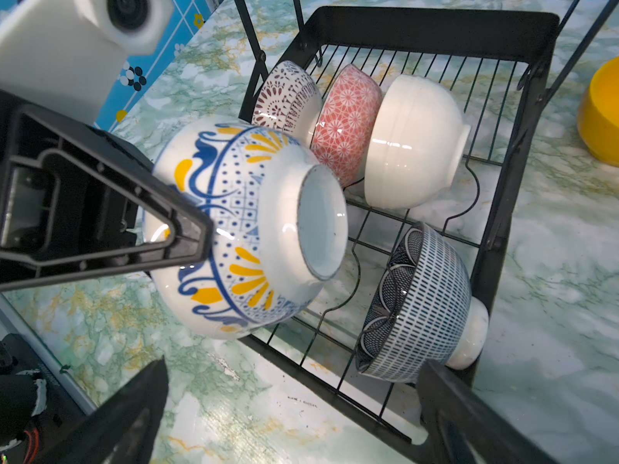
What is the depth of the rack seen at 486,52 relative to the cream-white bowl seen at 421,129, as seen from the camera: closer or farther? farther
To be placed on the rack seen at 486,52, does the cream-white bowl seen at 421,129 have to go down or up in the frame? up
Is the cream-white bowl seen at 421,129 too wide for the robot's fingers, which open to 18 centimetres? no
